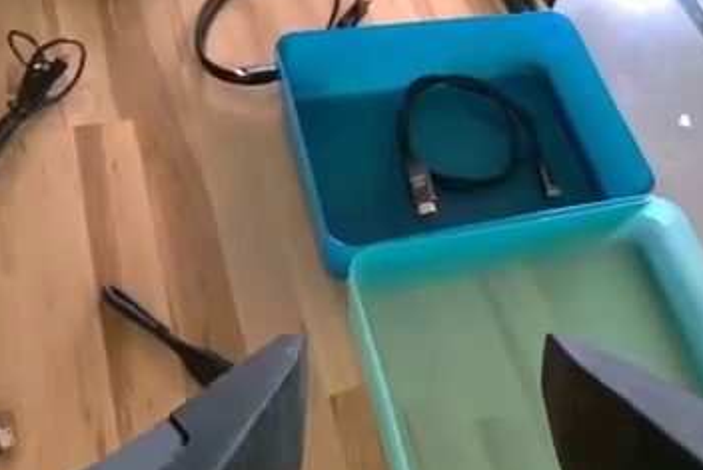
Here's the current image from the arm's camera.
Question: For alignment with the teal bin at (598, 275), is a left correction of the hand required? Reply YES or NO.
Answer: NO

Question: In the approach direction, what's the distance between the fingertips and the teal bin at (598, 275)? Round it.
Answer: 38 centimeters

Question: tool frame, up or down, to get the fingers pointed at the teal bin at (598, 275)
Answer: down

